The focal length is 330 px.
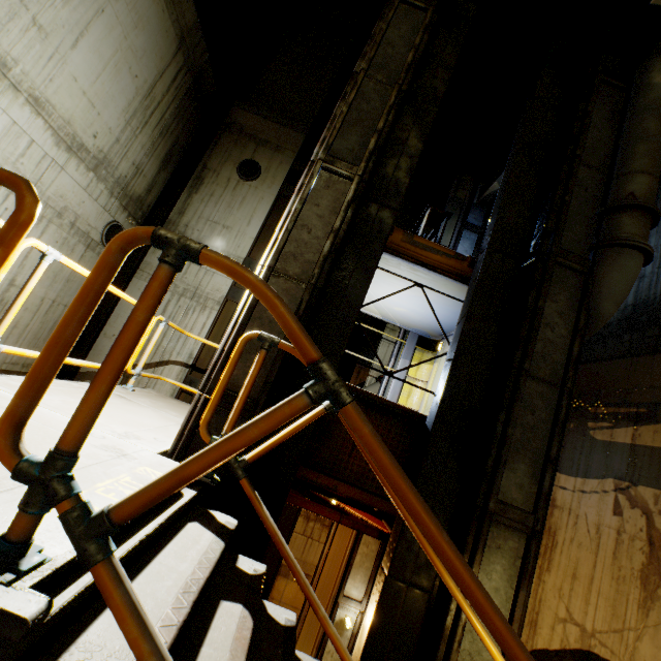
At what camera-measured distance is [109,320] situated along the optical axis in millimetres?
9930

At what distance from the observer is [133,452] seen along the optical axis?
2.73 metres

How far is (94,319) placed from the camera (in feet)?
32.3

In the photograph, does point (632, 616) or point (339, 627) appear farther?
point (339, 627)

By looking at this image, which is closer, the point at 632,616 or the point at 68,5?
the point at 632,616

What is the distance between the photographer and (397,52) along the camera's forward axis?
451 cm

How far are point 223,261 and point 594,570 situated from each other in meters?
6.56

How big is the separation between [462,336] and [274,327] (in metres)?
2.27

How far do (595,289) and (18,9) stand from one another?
32.0 feet

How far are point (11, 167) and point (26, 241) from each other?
5277 millimetres

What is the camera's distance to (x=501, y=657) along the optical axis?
2688 mm

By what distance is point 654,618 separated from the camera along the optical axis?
12.8 ft

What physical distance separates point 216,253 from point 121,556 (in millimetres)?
1469

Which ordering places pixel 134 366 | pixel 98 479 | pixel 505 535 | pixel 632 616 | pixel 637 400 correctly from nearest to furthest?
pixel 98 479 < pixel 505 535 < pixel 632 616 < pixel 637 400 < pixel 134 366

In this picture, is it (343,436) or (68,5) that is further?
(68,5)

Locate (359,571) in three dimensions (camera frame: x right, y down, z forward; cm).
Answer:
(60, 491, 673)

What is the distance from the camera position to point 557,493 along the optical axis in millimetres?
5863

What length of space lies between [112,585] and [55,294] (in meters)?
9.69

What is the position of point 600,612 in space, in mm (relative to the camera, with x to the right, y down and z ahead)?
(3639, 3806, 4453)

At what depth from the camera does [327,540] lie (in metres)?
6.59

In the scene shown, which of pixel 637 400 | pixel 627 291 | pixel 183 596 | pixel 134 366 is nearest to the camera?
pixel 183 596

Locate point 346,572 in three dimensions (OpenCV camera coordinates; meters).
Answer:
(0.32, 4.87, 6.65)

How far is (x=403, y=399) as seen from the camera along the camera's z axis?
23.5 feet
